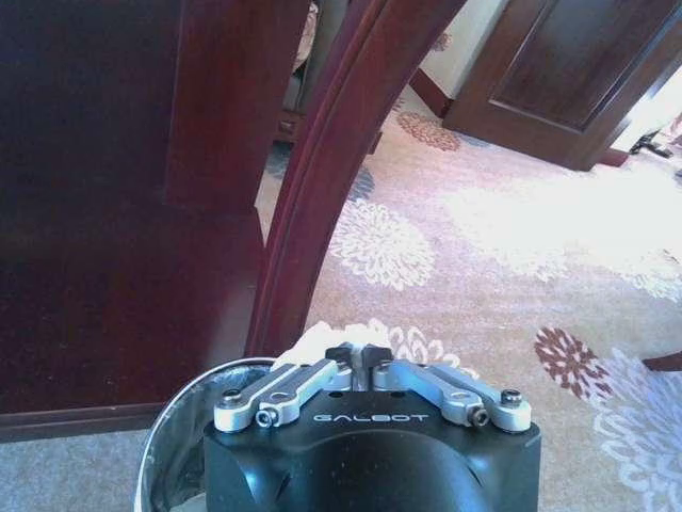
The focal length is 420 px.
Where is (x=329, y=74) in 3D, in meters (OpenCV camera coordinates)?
(-0.005, -0.156, 0.351)

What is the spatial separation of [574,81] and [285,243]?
182.3 cm

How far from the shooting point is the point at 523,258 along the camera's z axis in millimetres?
1264

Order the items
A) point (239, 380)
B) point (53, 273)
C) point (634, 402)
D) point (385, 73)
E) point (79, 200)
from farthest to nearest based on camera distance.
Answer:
point (634, 402), point (79, 200), point (53, 273), point (239, 380), point (385, 73)

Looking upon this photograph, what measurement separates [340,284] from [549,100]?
4.825 ft

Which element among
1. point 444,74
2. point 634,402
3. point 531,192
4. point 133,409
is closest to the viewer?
point 133,409

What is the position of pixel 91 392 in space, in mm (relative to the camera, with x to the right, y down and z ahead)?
(-320, 175, 541)

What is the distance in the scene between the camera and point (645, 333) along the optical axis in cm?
121.2

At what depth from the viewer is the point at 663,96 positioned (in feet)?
6.796

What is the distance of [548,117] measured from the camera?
1.855 metres

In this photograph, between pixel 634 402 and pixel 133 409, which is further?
pixel 634 402

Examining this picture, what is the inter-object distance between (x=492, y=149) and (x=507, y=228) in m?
0.619

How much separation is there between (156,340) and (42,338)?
0.475 ft

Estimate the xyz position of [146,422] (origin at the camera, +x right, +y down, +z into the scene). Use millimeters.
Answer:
(-264, 229, 575)

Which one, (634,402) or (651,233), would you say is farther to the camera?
(651,233)

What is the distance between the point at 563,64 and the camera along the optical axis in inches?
66.97

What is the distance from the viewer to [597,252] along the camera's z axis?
1.479 m

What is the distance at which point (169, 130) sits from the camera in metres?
0.725

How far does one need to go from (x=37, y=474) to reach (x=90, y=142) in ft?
1.656

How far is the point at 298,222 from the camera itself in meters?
0.456

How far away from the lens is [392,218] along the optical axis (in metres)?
1.171

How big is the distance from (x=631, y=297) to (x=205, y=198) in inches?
52.57

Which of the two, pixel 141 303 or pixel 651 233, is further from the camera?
pixel 651 233
